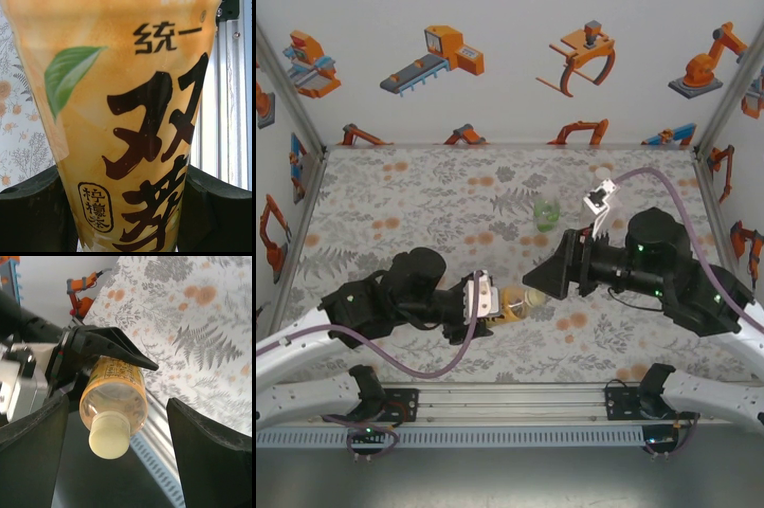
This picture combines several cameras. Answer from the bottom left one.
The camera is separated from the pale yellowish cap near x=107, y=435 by 15.4 cm.
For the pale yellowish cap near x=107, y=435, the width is 2.9 cm.
